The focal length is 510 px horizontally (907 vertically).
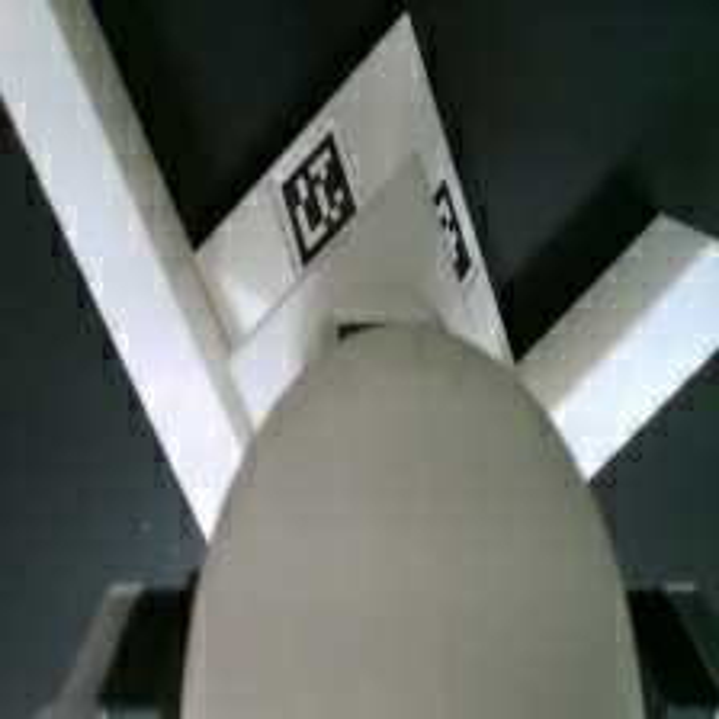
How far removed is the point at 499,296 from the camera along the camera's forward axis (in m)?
0.195

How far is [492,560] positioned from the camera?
0.065 m

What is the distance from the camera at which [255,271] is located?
171 millimetres

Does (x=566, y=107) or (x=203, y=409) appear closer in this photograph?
(x=203, y=409)

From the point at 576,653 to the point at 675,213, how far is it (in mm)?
165

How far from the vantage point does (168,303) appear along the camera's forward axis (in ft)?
0.512

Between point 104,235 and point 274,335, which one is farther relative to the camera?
point 104,235

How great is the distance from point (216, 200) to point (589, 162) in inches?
5.37

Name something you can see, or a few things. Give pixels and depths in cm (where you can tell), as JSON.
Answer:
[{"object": "bulb", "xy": [386, 483]}, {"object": "white rail", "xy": [97, 194], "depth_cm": 14.9}]

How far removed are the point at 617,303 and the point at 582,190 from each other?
0.090 feet

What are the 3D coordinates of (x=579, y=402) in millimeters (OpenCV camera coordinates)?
(72, 9, 171)

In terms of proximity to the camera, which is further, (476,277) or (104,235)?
(476,277)

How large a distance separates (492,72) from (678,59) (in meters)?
0.069

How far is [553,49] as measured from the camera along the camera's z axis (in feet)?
0.593

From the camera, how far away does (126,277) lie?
0.505 ft

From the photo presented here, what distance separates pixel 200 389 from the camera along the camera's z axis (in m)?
0.161

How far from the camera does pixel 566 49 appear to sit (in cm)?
18.1

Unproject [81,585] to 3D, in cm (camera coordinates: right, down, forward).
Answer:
(-11.3, 5.2, 20.3)
